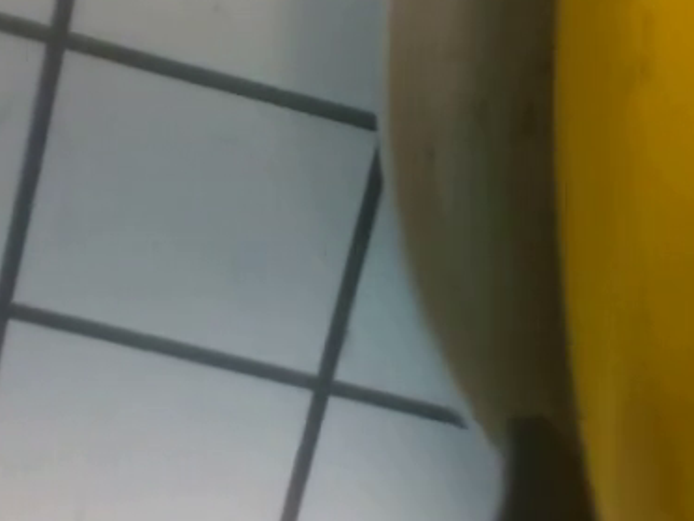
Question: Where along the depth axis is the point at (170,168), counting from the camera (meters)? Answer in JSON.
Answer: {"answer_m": 0.171}

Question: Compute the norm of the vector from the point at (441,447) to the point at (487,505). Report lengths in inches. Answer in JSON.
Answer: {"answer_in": 0.5}

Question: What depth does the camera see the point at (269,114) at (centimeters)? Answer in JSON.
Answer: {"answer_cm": 17.0}

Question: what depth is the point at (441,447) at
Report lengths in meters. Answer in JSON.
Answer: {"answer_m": 0.177}

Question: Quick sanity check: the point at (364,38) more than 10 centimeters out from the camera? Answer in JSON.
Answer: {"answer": true}

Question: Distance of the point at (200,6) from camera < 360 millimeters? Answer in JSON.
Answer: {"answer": true}

